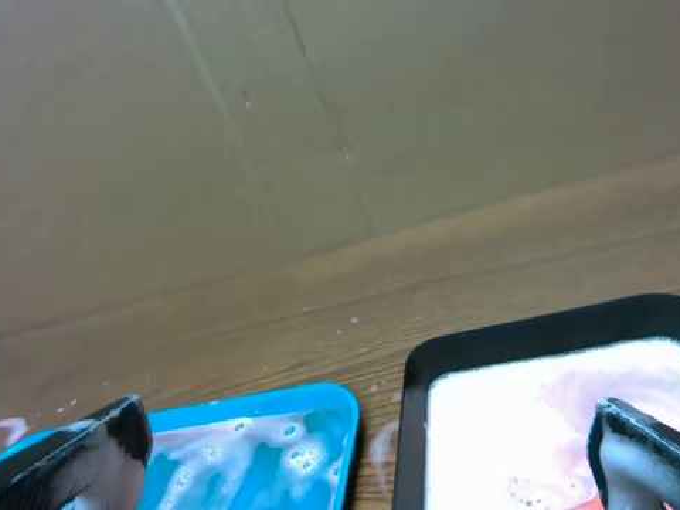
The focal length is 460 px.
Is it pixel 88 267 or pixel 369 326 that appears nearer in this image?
pixel 369 326

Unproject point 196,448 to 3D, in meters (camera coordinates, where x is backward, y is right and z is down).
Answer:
(-0.401, -0.123, 0.166)

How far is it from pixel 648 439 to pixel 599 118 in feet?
1.83

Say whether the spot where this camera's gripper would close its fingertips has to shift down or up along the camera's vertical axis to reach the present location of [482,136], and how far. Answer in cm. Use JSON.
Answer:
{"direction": "up", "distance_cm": 18.3}

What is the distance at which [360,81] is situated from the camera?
1.877ft

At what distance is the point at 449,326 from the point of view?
414 mm

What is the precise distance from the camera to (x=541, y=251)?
45.9cm

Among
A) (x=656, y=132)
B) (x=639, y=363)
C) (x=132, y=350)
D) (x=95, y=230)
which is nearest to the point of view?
(x=639, y=363)

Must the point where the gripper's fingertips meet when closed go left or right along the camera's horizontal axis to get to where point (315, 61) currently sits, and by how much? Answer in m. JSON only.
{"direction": "left", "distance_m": 0.036}

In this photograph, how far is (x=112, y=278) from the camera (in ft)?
2.67

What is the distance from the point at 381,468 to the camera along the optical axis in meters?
0.31

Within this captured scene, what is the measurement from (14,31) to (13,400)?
1.648 ft

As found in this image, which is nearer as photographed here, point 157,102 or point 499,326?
point 499,326

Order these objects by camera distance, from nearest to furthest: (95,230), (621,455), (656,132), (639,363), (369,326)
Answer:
(621,455), (639,363), (369,326), (656,132), (95,230)

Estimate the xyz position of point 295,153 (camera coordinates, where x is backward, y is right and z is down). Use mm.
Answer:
(-635, -60, -139)

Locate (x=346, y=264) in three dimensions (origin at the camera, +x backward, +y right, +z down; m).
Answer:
(-0.620, 0.010, 0.012)

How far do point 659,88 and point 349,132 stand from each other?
0.37 m

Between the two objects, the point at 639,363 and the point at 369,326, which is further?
the point at 369,326

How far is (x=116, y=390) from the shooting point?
557mm

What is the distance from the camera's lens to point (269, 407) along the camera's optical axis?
1.322 ft

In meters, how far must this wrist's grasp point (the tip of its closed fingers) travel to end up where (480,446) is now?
0.22

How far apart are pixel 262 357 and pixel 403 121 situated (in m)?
0.34

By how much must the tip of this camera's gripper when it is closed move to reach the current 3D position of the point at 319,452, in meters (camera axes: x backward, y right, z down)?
(-0.246, -0.020, 0.112)

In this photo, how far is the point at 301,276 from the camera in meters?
0.64

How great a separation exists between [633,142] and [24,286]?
3.321ft

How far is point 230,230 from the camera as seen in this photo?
71.5 cm

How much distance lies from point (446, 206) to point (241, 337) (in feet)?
1.04
